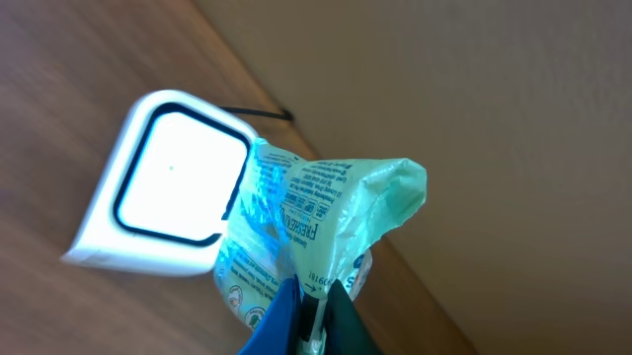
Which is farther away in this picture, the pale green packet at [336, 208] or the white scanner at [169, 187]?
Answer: the white scanner
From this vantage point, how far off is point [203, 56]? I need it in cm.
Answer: 31 cm
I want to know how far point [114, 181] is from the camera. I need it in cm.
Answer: 18 cm
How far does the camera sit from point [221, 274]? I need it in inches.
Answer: 5 in
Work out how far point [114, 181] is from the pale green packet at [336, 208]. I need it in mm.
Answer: 151 mm
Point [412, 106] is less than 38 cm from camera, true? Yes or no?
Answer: yes
